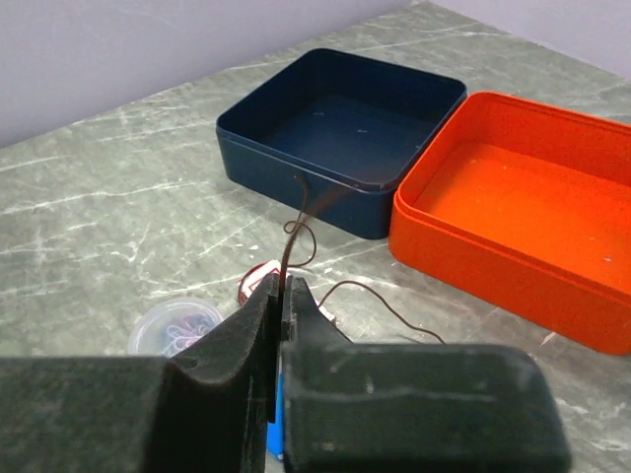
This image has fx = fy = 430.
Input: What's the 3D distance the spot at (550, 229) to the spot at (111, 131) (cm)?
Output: 47.1 cm
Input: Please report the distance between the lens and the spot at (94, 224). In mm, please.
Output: 391 mm
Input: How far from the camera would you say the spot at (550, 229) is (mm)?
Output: 361 mm
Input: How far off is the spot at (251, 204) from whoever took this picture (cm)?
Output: 39.9 cm
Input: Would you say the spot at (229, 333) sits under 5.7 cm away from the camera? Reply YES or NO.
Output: NO
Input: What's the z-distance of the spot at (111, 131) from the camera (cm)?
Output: 49.4 cm
